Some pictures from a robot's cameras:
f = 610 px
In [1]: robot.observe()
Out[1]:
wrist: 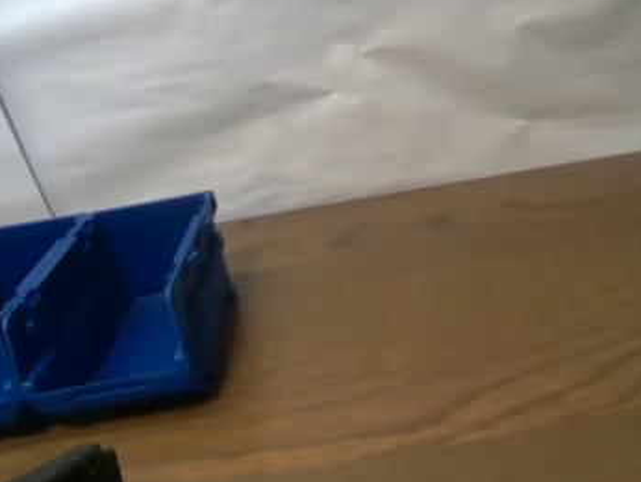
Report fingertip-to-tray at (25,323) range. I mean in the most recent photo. 33.6 centimetres
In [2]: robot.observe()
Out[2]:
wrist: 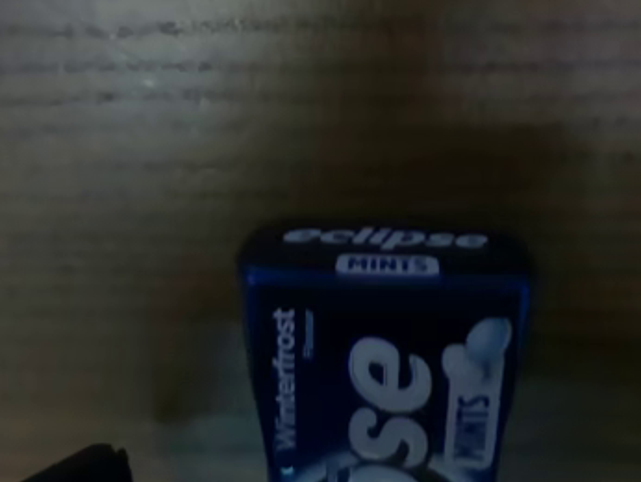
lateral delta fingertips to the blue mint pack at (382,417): Left by 0.3 centimetres
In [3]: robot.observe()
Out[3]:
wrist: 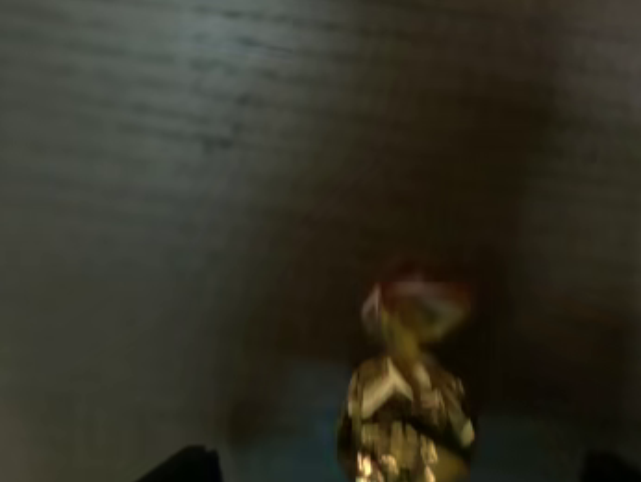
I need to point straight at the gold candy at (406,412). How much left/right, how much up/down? Left by 0.0 centimetres; up by 1.3 centimetres
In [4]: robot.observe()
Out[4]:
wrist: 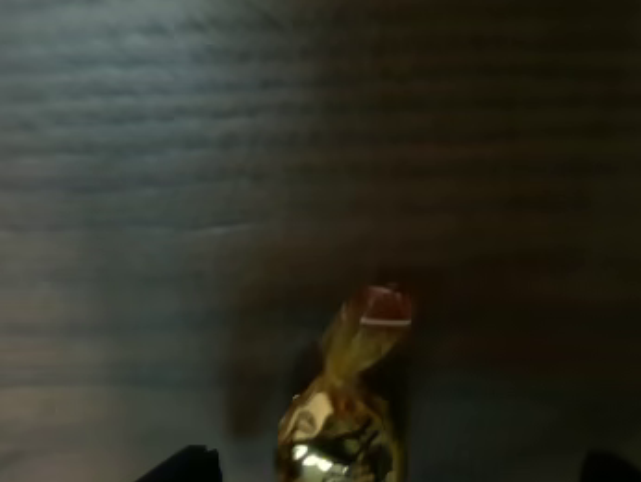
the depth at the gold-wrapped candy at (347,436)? 9.4 centimetres
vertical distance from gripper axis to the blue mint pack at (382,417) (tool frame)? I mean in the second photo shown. Up by 1.9 centimetres
